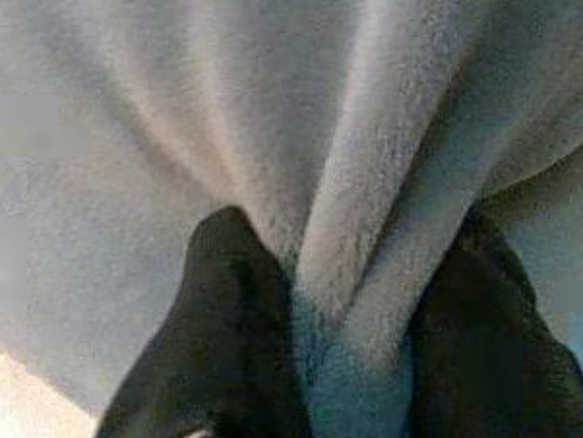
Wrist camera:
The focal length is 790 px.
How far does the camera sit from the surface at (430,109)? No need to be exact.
7 cm
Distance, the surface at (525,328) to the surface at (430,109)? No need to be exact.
2 cm
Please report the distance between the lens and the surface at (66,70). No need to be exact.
9 cm
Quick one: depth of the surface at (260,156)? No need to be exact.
8 cm
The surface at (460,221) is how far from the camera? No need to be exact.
7 cm
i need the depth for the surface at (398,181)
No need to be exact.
7 cm
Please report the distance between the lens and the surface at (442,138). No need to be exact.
7 cm
